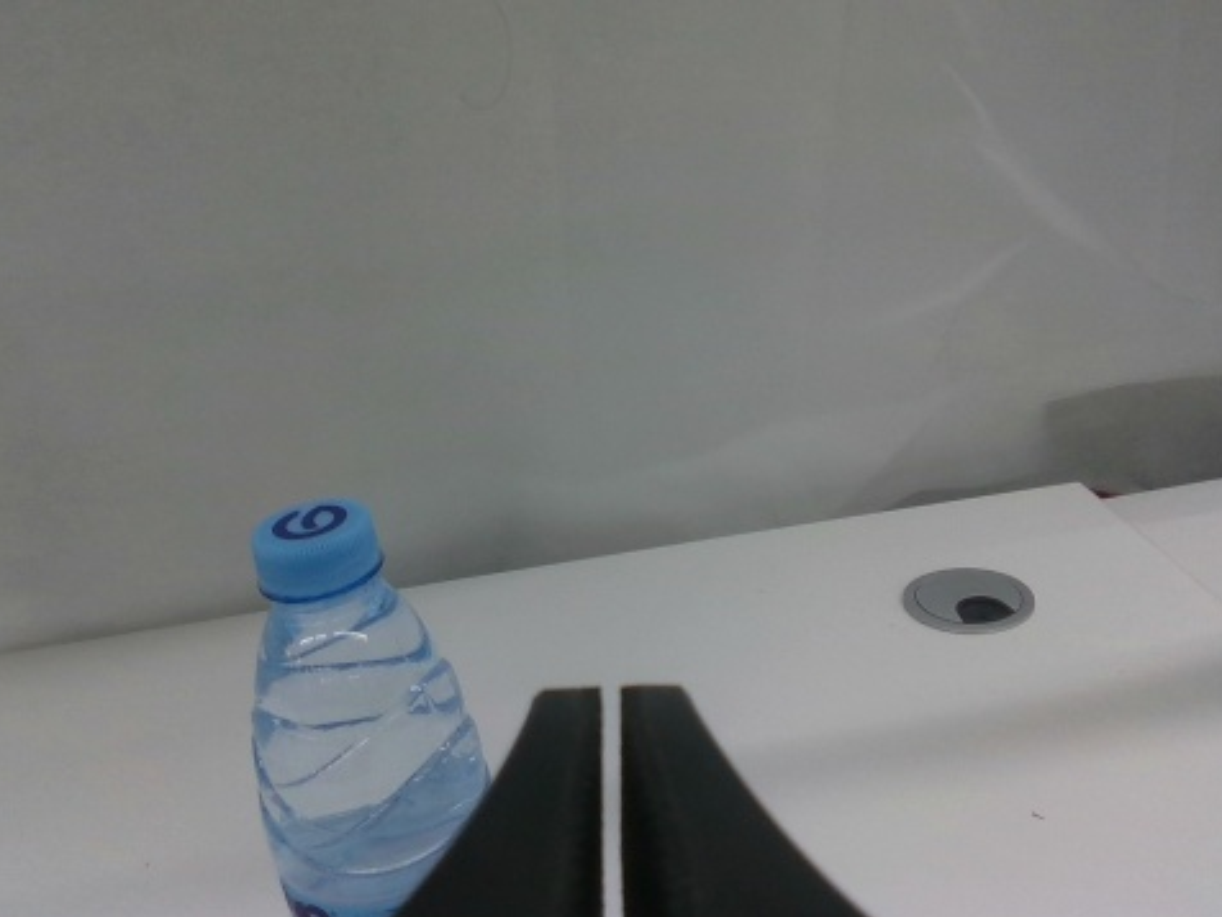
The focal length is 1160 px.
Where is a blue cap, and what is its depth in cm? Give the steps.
Location: (314, 543)
Edge pixels: (254, 567), (375, 533)
Apparent size = sqrt((375 - 254)**2 + (567 - 533)**2) = 126 px
Real size ~ 3.0 cm
Distance = focal length * real size / apparent size = 1160 * 3.0 / 126 = 27.6 cm
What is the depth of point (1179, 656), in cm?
46.6
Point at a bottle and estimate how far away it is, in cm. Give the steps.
Location: (373, 774)
Edge pixels: (253, 739), (455, 681)
Apparent size = sqrt((455 - 253)**2 + (739 - 681)**2) = 210 px
Real size ~ 5.5 cm
Distance = focal length * real size / apparent size = 1160 * 5.5 / 210 = 30.4 cm
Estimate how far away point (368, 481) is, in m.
0.604
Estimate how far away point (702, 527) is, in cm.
64.7
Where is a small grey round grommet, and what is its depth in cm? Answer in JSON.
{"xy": [966, 602], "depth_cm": 52.9}
